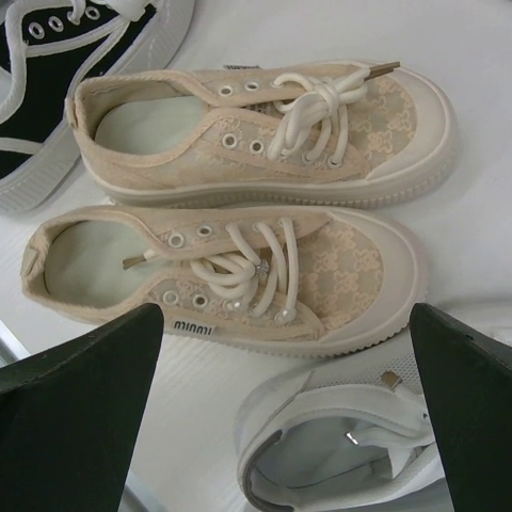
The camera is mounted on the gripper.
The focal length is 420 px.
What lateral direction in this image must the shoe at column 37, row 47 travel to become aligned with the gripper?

right

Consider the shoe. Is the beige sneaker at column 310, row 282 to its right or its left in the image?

right

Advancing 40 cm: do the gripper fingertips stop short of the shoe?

no

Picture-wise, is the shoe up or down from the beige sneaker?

up

